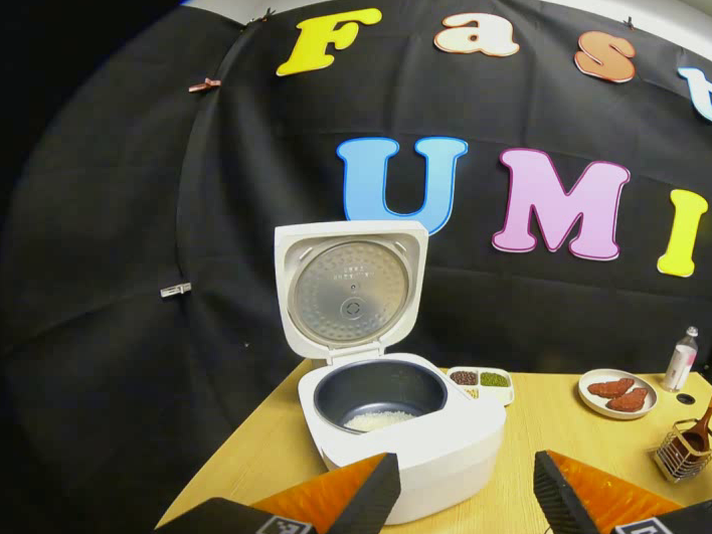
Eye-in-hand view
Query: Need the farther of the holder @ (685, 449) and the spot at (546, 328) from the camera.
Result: spot at (546, 328)
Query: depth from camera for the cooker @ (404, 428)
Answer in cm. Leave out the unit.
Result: 32
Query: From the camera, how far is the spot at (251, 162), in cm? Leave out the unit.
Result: 89
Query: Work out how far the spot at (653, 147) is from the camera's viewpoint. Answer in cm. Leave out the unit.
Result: 55
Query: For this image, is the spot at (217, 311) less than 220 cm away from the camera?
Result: Yes.
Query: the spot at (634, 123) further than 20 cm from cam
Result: Yes.
